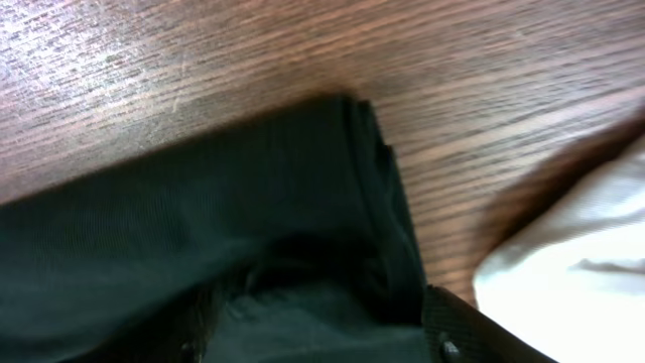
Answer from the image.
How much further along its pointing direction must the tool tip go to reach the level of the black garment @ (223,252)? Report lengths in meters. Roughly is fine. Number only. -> 0.03
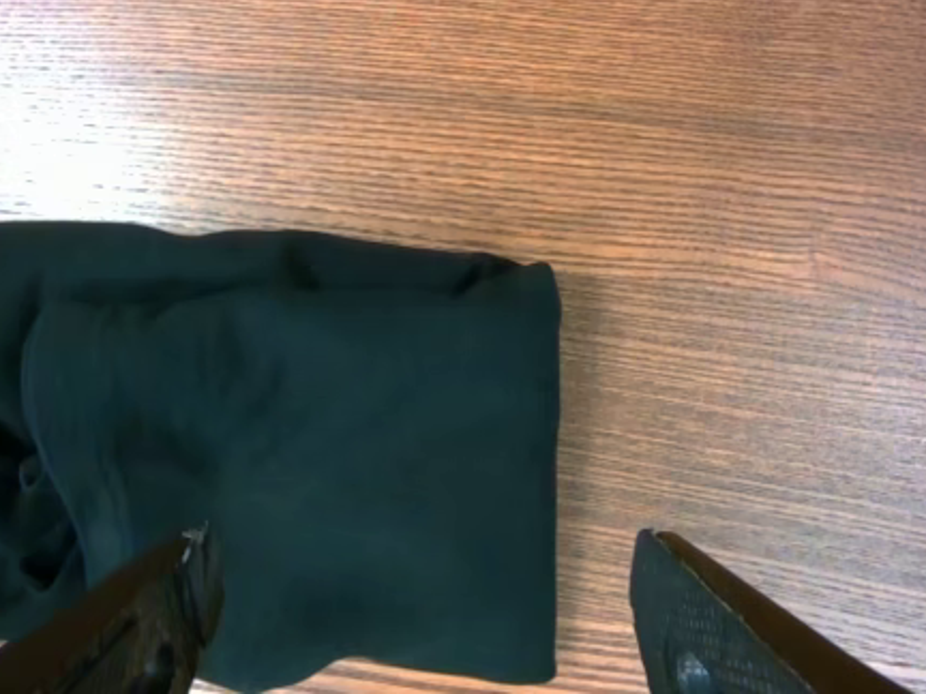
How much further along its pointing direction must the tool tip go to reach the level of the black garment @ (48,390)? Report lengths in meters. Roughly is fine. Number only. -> 0.12
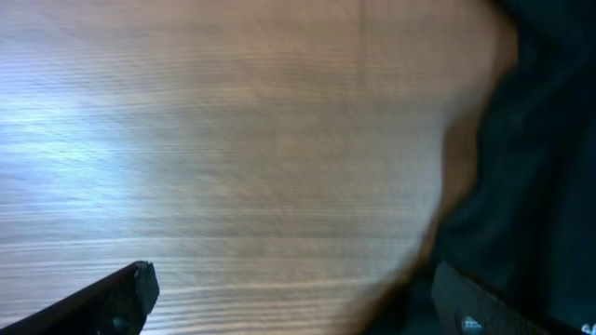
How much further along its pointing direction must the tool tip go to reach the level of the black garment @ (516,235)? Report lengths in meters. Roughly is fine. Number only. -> 0.09
